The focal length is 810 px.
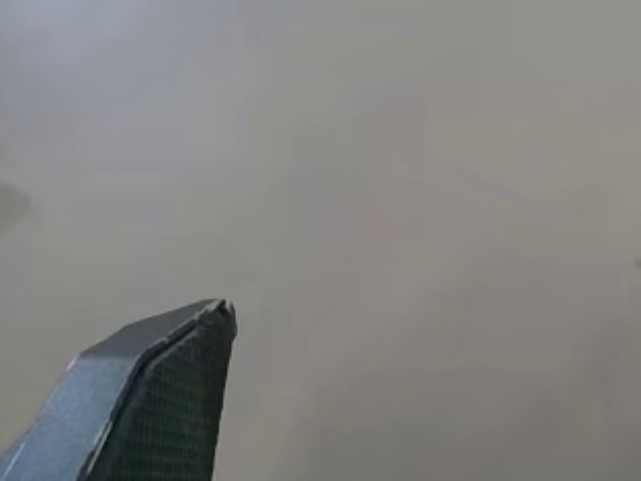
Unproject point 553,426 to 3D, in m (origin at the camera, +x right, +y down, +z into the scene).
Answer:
(0.035, 0.028, 0.119)

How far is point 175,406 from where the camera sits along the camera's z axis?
0.08 m

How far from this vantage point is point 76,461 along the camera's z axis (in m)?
0.07

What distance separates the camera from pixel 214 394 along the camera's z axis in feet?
0.32

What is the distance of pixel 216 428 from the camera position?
0.10 meters

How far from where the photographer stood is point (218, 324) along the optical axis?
0.325 ft

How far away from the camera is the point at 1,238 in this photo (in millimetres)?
186

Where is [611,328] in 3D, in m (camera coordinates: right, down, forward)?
(0.048, 0.015, 0.129)

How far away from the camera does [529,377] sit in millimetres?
127

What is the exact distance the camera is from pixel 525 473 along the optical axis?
0.376 feet

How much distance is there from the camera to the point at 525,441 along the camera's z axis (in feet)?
0.39
